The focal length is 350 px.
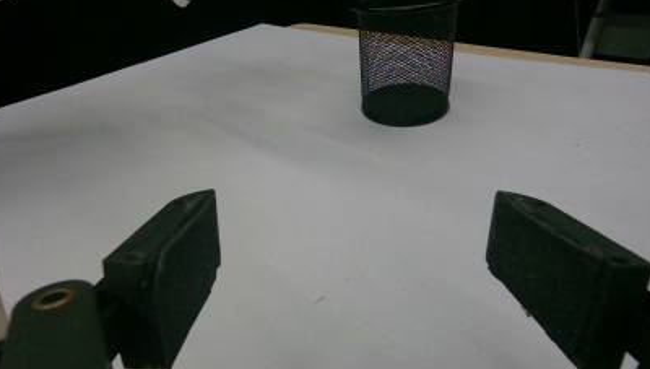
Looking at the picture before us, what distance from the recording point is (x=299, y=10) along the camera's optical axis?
1.517m

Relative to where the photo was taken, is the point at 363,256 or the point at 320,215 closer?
the point at 363,256

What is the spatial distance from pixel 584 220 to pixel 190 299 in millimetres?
223

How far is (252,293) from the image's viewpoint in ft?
0.628

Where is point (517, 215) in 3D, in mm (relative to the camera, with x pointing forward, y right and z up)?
(84, 46, -7)

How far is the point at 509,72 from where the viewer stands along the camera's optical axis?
0.382 metres

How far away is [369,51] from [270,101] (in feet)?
0.460

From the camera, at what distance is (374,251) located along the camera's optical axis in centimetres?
20.5

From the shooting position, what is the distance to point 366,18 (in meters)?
0.276

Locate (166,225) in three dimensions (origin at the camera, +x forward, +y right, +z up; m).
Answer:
(0.073, -0.033, -0.008)

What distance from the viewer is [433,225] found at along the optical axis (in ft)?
0.710

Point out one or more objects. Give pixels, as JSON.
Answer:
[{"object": "mesh cup", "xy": [405, 60]}]

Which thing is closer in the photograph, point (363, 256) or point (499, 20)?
point (363, 256)

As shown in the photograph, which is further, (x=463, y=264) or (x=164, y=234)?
(x=463, y=264)

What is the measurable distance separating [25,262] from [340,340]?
21.5cm

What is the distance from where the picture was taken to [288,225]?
0.756 ft

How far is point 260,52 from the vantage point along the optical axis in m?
0.537

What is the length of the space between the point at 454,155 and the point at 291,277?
15.9cm
